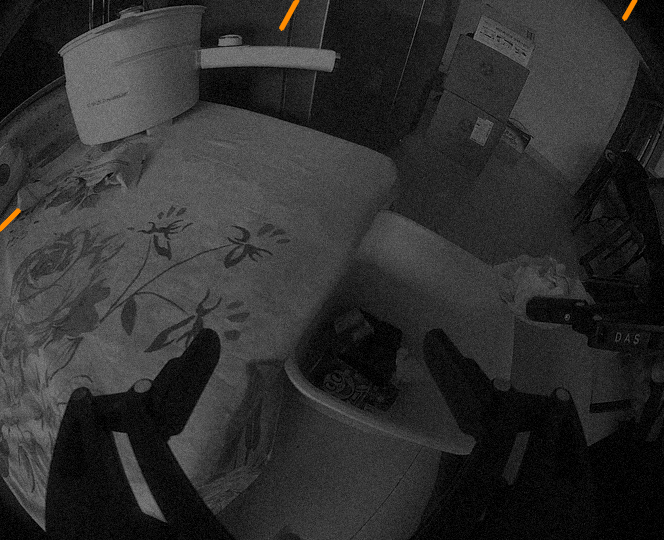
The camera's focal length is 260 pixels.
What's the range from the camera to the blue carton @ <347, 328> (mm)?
Estimated at 394 mm.
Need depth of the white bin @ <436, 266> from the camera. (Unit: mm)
Around 304 mm.
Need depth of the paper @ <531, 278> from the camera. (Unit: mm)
Roughly 146 mm.
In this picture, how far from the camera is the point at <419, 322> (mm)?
About 391 mm.
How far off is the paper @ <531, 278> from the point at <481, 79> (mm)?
About 1076 mm.
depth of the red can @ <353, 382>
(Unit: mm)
About 328 mm from the camera.
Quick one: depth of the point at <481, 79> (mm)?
Roughly 698 mm.
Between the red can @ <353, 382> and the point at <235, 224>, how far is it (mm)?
Estimated: 269 mm.
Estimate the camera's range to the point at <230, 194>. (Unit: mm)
Its depth is about 202 mm.
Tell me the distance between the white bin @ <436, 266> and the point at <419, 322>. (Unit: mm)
Around 129 mm.
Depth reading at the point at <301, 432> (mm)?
352 mm.
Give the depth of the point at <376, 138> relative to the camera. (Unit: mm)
Around 714 mm.
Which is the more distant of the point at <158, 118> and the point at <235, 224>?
Farther: the point at <158, 118>
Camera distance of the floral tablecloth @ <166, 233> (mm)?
It's 168 mm away.
